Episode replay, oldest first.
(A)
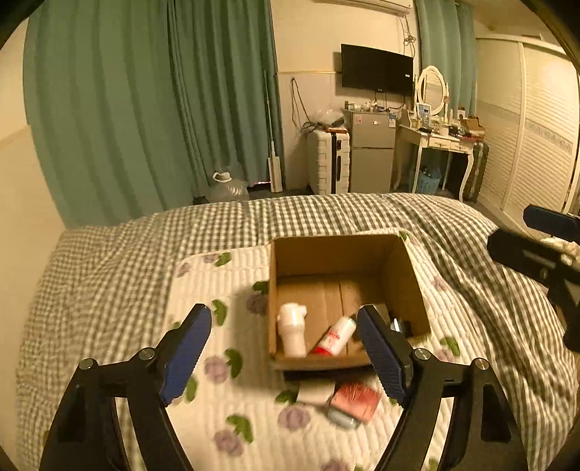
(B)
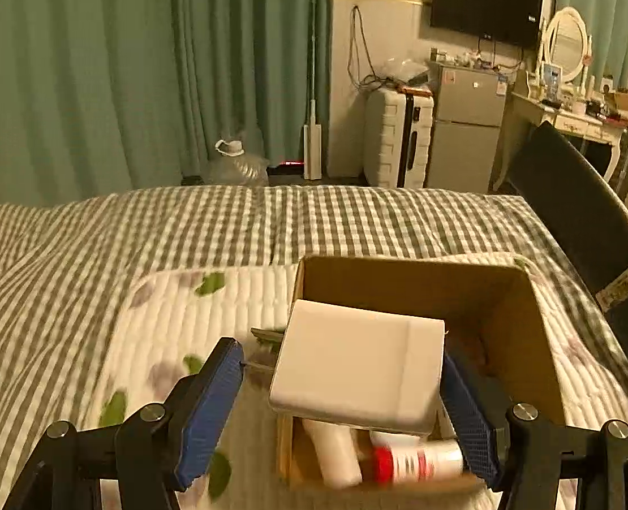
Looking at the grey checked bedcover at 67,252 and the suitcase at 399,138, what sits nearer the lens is the grey checked bedcover.
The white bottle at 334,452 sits 10 inches from the camera.
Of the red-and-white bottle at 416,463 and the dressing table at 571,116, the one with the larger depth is the dressing table.
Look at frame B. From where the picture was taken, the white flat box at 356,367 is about 4 inches away.
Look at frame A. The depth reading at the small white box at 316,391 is 11 inches.
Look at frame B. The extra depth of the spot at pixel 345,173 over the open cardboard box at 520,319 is 78 inches.
